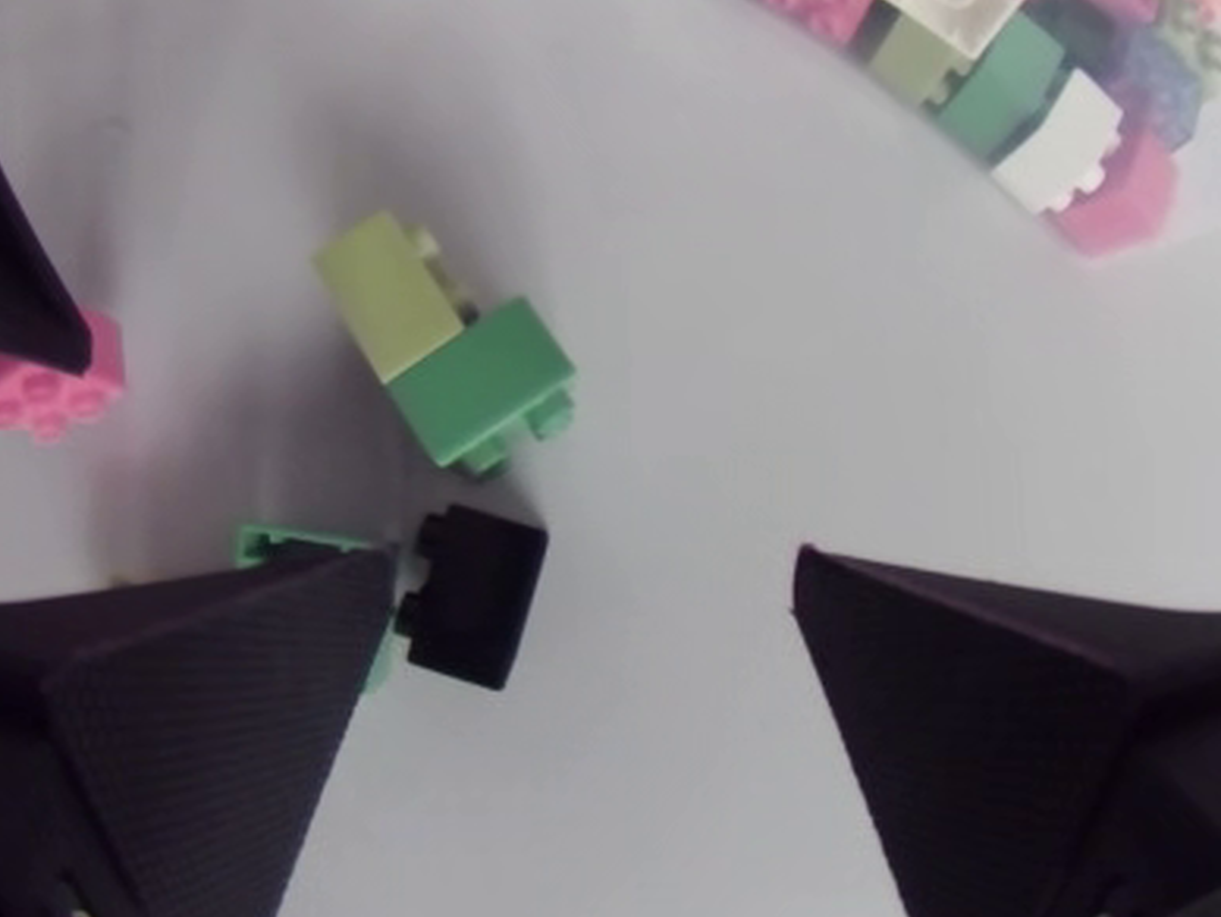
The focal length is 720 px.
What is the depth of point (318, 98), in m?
0.177
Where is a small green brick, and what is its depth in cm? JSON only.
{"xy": [481, 390], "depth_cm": 13.2}
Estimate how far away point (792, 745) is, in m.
0.150
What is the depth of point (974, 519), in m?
0.163
